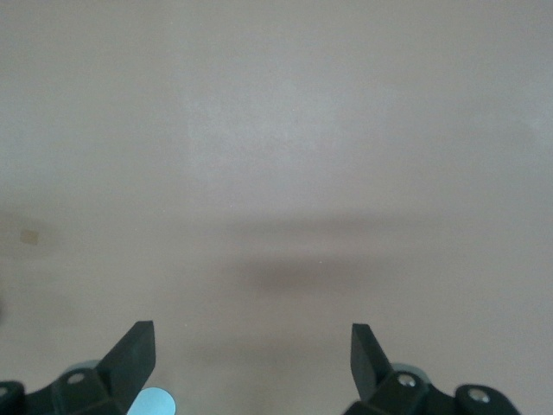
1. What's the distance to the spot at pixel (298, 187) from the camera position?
About 539 millimeters
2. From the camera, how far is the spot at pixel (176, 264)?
About 561 millimeters
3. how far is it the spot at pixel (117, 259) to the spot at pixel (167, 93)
About 286 millimeters
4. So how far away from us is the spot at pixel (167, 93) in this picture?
About 524 millimeters
